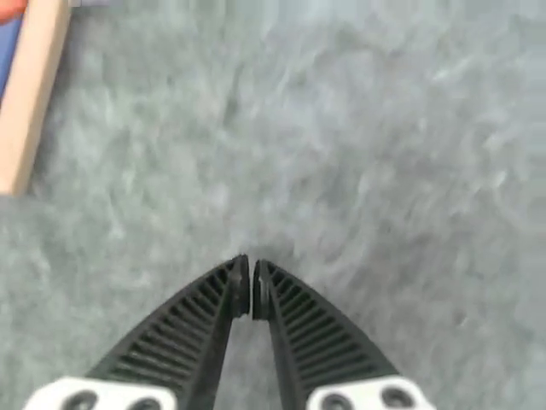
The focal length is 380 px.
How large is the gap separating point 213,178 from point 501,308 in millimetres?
127

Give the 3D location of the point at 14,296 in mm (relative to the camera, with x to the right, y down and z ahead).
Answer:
(-85, 29, 122)

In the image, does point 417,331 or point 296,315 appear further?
point 417,331

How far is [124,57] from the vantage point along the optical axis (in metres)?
0.139

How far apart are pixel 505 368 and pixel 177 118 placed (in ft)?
0.530

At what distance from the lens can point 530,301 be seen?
161 millimetres

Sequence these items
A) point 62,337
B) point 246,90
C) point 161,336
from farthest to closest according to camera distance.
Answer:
point 246,90
point 62,337
point 161,336

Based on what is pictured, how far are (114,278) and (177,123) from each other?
5.8 cm

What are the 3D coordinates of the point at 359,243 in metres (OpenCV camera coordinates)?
(0.030, 0.015, 0.149)

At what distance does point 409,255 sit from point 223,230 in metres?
0.073

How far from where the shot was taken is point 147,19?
14.2 centimetres

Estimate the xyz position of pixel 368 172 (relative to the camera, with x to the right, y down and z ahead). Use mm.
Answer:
(35, -13, 153)

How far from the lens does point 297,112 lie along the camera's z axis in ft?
0.491

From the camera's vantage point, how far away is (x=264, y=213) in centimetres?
14.2

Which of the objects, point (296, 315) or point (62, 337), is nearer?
point (296, 315)

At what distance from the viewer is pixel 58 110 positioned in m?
0.132

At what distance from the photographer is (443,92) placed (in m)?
0.165

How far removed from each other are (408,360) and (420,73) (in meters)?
0.116

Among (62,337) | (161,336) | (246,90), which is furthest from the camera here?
(246,90)

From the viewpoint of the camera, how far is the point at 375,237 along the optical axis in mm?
150

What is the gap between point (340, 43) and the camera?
15.7 cm

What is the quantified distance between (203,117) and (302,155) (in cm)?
4.0

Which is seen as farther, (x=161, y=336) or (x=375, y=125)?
(x=375, y=125)
